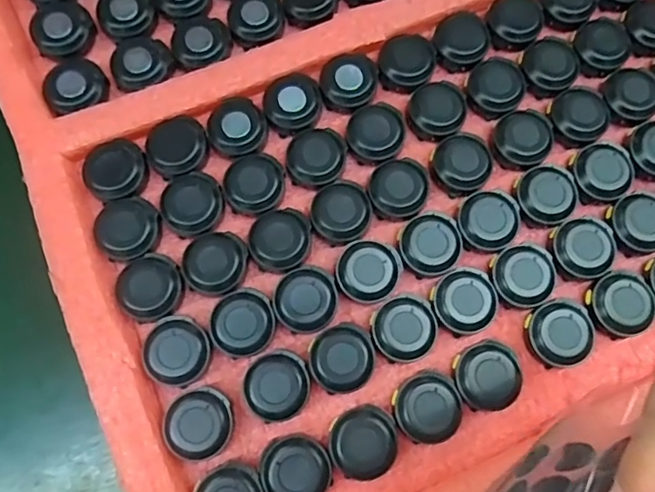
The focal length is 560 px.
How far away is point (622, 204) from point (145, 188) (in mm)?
235

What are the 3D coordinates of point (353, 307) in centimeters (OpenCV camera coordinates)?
(1.2, 2.9, 26.7)

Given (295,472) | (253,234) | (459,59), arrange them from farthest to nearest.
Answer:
(459,59) > (253,234) > (295,472)

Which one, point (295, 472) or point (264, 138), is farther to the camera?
point (264, 138)

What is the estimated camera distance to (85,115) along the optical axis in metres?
0.273

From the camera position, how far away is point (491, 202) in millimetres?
268

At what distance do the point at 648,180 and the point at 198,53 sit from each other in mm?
238

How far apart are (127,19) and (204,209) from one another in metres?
0.111

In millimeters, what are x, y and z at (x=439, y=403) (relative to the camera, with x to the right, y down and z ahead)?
(49, 69, 245)

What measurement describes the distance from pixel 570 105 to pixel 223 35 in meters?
0.181

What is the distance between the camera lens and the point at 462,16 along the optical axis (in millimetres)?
295

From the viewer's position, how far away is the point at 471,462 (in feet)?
0.820

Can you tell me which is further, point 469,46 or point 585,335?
point 469,46

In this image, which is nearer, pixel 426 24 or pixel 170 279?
pixel 170 279

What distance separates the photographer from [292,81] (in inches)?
11.11

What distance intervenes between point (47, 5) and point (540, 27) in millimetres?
260

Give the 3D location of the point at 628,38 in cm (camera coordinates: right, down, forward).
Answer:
(16.0, -11.0, 29.7)

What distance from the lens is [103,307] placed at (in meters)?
0.251

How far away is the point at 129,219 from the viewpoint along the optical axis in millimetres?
262

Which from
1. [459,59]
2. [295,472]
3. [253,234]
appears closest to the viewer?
[295,472]

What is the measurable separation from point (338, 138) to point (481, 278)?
9.7cm

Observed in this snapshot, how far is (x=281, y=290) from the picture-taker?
0.258m

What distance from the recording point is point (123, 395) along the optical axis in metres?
0.239
